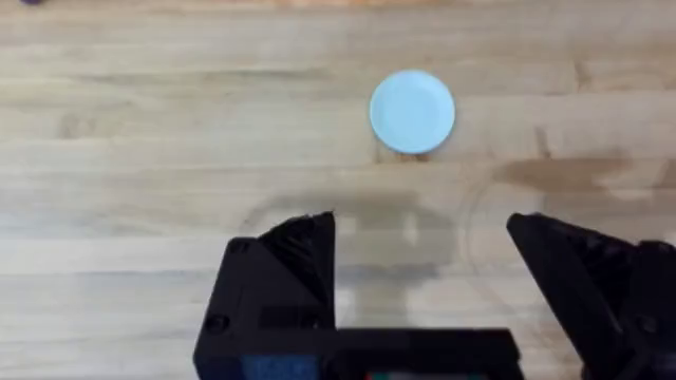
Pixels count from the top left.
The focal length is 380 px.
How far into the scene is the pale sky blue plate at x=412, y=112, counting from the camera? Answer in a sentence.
In camera coordinates, the pale sky blue plate at x=412, y=112 has a depth of 52.4 cm.
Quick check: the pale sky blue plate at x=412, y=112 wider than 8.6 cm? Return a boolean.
true
